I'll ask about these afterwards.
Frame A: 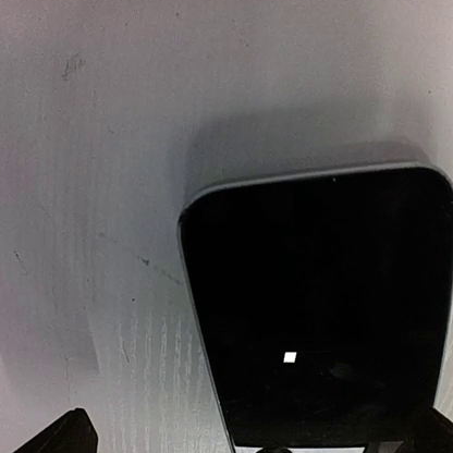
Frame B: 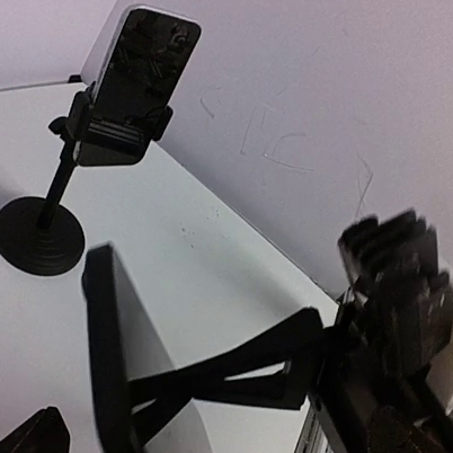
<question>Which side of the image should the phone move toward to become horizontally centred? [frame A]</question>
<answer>left</answer>
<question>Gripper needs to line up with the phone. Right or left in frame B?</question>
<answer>left</answer>
